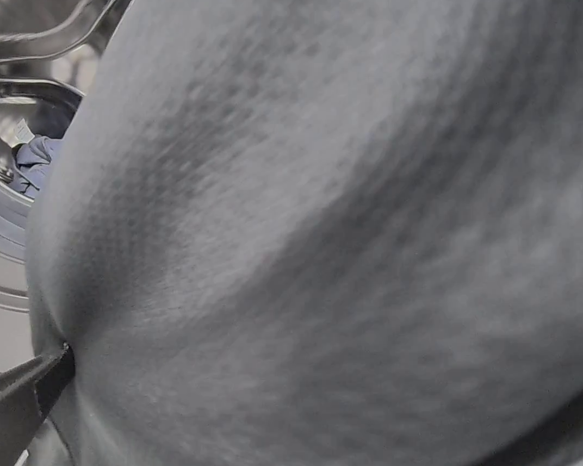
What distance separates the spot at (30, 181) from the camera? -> roughly 25.9 centimetres
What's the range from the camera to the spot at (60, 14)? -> roughly 24.3 centimetres
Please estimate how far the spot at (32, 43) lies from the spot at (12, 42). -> roughly 3.3 centimetres
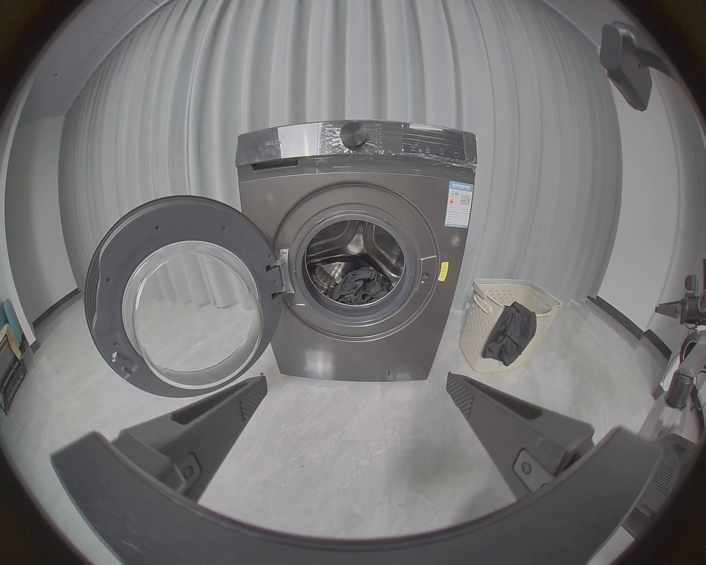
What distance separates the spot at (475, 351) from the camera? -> roughly 70.0 centimetres
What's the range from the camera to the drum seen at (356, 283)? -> roughly 67.5 centimetres
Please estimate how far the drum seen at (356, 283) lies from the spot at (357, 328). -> roughly 16.6 centimetres
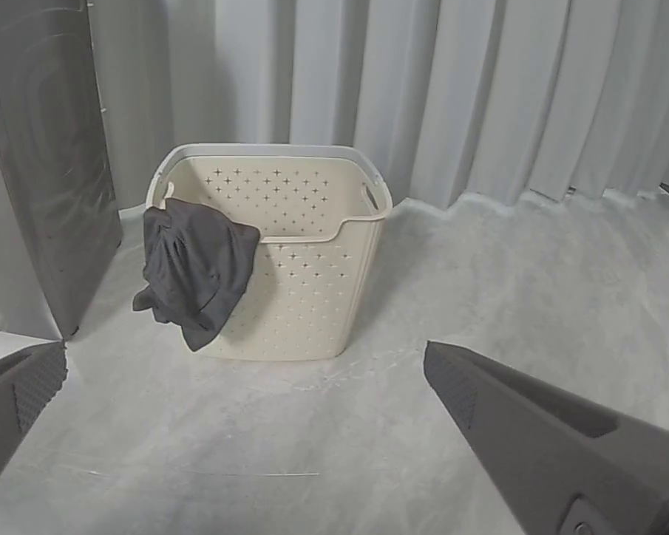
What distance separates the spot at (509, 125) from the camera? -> roughly 113.3 centimetres
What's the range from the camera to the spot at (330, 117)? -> roughly 96.7 centimetres
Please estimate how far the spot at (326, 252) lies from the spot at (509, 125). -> roughly 87.6 centimetres
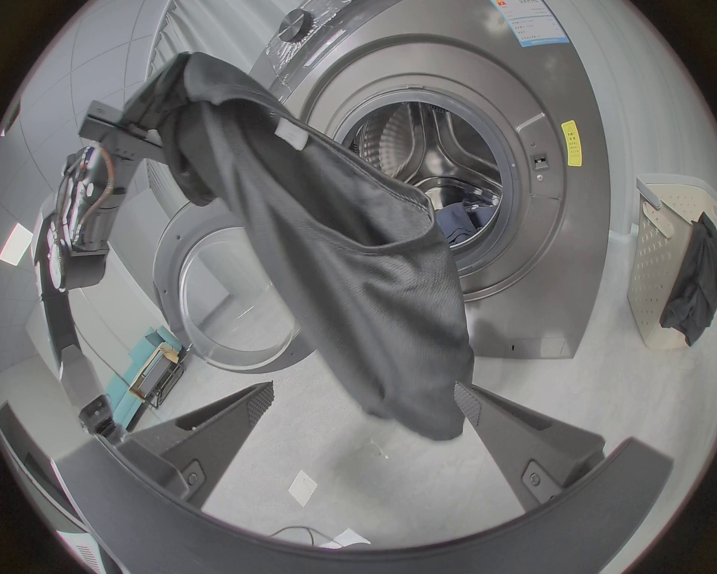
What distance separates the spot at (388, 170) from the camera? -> roughly 54.6 centimetres
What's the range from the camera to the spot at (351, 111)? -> roughly 22.5 centimetres
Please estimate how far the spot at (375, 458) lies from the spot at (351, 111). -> roughly 72.8 centimetres
